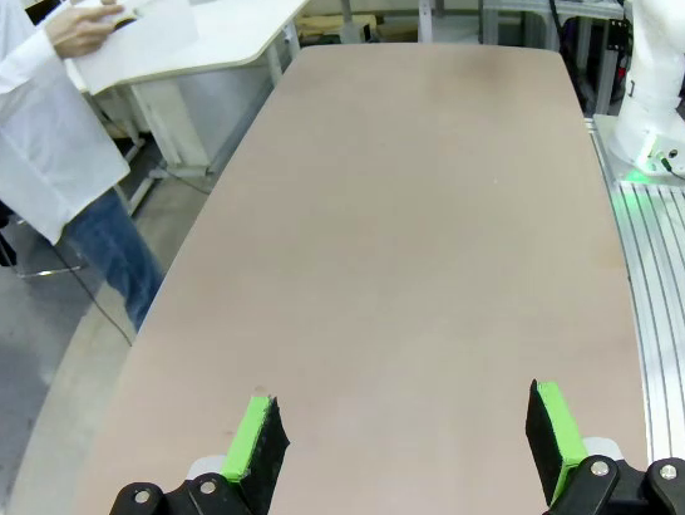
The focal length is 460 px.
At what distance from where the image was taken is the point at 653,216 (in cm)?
71.6

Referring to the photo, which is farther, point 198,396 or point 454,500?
point 198,396

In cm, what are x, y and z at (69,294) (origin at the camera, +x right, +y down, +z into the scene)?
(-126.3, 16.6, 184.5)

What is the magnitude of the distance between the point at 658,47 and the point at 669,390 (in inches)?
23.67

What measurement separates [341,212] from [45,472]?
153.0cm

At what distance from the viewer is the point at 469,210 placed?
595mm

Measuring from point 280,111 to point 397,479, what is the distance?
2.249 feet

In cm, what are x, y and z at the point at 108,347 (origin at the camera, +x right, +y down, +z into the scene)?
(-92.9, 35.0, 162.0)

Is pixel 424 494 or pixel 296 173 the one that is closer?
pixel 424 494

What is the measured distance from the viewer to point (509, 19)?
8.515 feet

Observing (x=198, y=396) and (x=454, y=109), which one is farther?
(x=454, y=109)

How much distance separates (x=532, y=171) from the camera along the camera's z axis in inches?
24.79

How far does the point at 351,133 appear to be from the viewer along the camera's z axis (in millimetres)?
751

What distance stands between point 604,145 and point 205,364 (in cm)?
89.4

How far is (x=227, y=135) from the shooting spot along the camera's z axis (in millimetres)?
2326

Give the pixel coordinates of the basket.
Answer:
[131, 25]

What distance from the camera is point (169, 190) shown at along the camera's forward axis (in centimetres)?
222.8

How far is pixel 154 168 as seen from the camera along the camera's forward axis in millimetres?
2319
